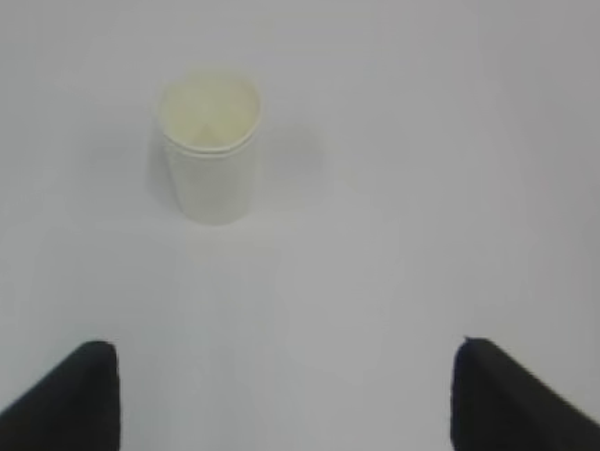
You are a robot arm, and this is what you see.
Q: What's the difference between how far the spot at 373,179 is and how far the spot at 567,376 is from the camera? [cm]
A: 8.8 centimeters.
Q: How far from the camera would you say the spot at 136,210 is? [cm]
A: 48.1 centimeters.
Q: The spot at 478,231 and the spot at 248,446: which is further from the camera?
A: The spot at 478,231.
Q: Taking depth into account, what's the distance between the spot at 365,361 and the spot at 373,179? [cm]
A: 14.9 centimeters.
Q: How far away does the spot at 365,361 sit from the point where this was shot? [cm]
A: 42.3 centimeters.
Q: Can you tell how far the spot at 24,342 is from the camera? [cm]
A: 41.4 centimeters.
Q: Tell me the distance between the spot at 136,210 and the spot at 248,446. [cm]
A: 18.7 centimeters.
